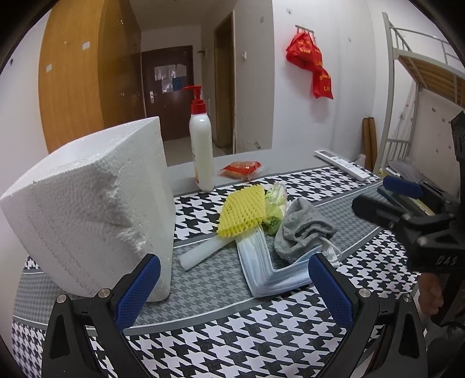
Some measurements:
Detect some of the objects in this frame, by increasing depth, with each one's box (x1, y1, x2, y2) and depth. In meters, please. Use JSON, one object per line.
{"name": "blue face mask", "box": [236, 226, 342, 297], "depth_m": 0.157}
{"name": "white plastic tube", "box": [179, 235, 235, 271], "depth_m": 0.205}
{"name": "gray sock", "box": [274, 197, 337, 263], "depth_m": 0.208}
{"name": "green plastic wrapper", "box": [263, 182, 287, 236], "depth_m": 0.258}
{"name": "white pump bottle", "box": [184, 86, 214, 192], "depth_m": 0.277}
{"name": "red snack package", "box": [219, 161, 262, 181], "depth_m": 0.373}
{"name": "white power strip", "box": [314, 150, 370, 181], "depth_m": 0.389}

